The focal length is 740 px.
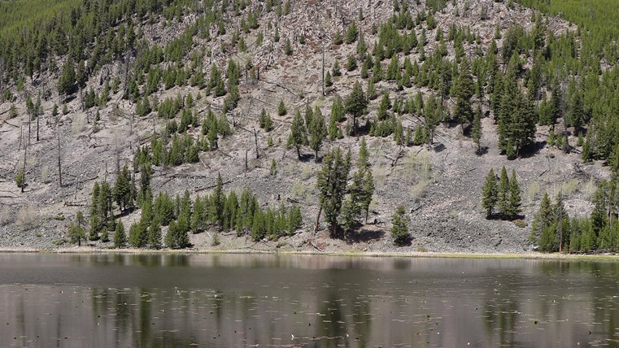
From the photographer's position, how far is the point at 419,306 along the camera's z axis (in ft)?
162

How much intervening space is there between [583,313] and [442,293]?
1473 centimetres

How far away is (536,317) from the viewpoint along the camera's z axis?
43.6 meters

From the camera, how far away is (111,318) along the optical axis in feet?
133

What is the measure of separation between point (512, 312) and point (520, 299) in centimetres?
959

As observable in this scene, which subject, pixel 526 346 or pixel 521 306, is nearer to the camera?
pixel 526 346

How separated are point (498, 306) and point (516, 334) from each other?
1402 cm

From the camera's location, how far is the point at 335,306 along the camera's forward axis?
4925 cm

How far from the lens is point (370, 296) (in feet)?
186

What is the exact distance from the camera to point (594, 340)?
34.7 metres

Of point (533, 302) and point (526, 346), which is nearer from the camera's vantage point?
point (526, 346)

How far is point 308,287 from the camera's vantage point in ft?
214

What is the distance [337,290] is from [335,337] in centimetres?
2772

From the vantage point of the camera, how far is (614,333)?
36892 mm

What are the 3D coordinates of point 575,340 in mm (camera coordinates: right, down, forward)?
(12249, 7710, 34646)

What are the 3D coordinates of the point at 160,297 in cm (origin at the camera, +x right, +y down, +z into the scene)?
(-1097, 916, 5351)

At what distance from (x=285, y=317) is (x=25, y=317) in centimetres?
1480

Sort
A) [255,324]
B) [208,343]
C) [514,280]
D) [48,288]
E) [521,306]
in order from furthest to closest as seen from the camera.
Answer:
[514,280] → [48,288] → [521,306] → [255,324] → [208,343]

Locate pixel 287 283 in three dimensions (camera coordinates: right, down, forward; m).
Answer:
(-2.13, 10.47, 69.98)

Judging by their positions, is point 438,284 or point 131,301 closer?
point 131,301

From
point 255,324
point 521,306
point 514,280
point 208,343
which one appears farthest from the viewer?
point 514,280

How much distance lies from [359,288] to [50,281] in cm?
2991

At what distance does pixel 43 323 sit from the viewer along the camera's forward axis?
126 feet
